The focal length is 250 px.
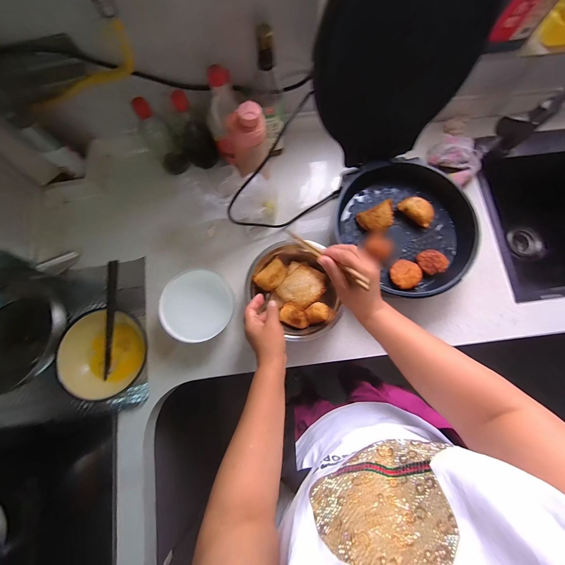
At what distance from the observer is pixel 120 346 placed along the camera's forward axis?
516 mm

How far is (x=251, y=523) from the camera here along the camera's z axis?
0.932 ft

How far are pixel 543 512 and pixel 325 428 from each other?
268mm

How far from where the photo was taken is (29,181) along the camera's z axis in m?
0.571

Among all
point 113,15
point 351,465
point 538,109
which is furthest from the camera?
point 538,109

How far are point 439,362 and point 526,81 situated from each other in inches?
36.94

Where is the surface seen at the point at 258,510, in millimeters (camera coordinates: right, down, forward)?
(-29, 275, 299)

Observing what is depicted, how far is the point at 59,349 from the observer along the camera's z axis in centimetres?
49.2

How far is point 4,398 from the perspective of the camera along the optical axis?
53.6cm

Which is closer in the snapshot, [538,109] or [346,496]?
[346,496]

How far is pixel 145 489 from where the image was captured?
0.520 meters

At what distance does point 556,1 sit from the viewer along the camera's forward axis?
0.506 metres

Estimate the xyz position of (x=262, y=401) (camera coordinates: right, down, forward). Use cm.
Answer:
(-2.9, 17.4, 36.4)

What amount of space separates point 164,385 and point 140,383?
5.3cm

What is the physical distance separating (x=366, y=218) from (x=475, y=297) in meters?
0.335

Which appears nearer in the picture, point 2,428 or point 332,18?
point 332,18

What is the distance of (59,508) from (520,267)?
1.420 meters

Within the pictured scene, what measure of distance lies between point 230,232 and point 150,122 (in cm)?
28.1

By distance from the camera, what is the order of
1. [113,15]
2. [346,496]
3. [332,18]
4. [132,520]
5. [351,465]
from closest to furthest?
[346,496] → [351,465] → [113,15] → [332,18] → [132,520]

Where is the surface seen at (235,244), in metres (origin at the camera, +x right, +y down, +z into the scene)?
(-0.117, -0.094, 0.616)

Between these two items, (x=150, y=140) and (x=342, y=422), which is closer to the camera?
(x=342, y=422)

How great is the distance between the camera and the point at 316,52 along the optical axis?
40.3cm

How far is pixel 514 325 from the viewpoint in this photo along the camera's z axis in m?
0.581
